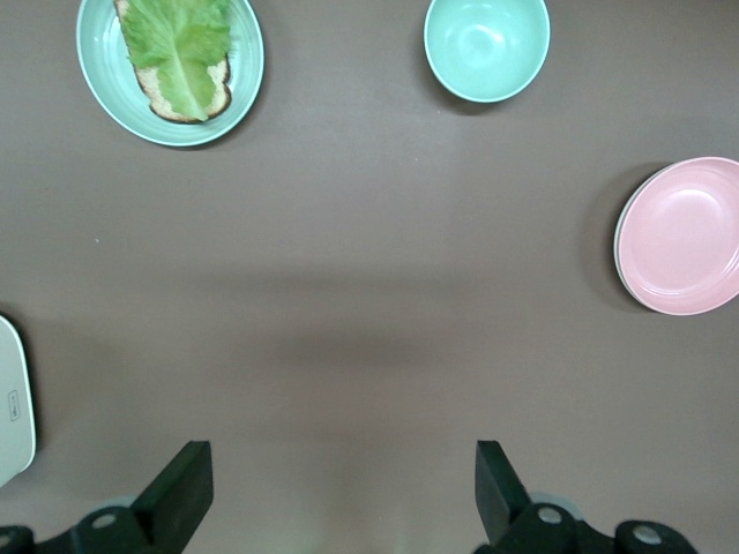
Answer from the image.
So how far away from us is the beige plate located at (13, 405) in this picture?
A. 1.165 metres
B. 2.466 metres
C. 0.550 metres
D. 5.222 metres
C
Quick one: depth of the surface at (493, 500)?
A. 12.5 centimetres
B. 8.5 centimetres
A
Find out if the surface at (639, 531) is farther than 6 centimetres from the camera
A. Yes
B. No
A
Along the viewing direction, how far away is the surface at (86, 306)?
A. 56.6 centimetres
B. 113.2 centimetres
A
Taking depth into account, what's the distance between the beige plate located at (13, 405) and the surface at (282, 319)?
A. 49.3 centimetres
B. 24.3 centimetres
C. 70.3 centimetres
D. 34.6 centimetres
D
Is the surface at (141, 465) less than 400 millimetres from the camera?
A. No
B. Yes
A
